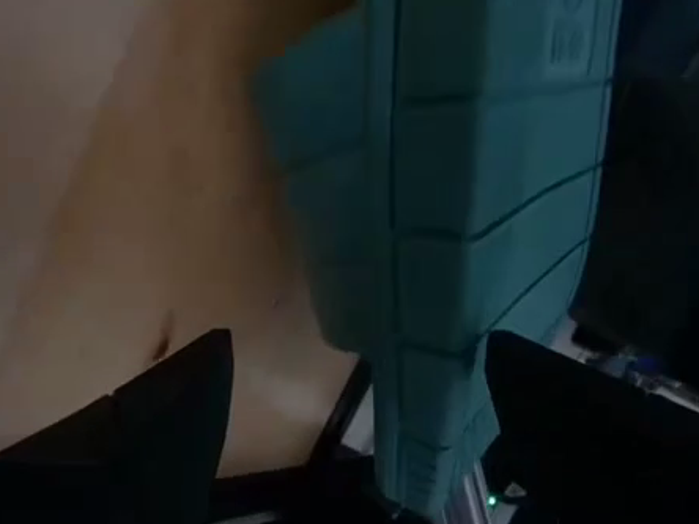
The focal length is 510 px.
Prompt: how much deeper in the frame is the spot at pixel (299, 214) than the spot at pixel (123, 436)
Response: 77 mm

Prompt: I'm wondering how far the spot at pixel (299, 214) is from the spot at pixel (210, 117).
Response: 42 mm

Prompt: So how far away from us is the spot at pixel (509, 47) in this picture?
Response: 96 mm

Prompt: Estimate the camera's range to the spot at pixel (463, 317).
Response: 108 mm

